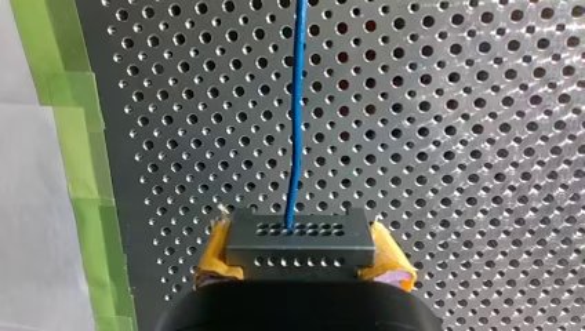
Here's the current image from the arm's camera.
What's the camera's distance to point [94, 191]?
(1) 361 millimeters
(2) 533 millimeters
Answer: 1
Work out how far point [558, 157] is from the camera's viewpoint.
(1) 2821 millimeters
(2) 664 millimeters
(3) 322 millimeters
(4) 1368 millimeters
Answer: 3
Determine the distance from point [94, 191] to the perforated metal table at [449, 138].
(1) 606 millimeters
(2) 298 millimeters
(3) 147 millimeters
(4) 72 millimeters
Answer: 2
